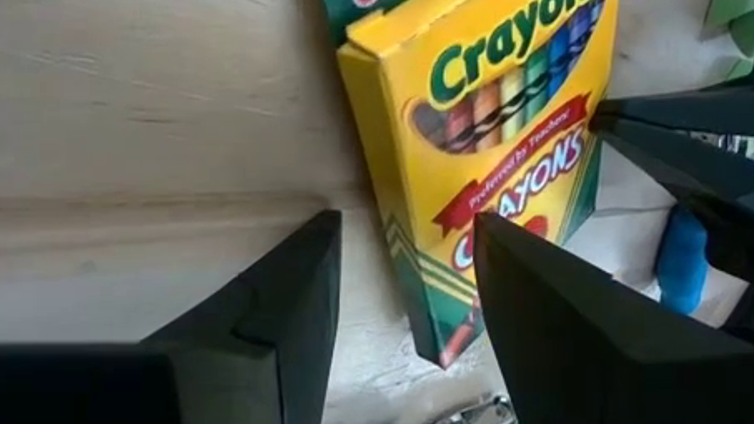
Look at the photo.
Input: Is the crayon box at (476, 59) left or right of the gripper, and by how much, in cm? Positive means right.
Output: 1.1
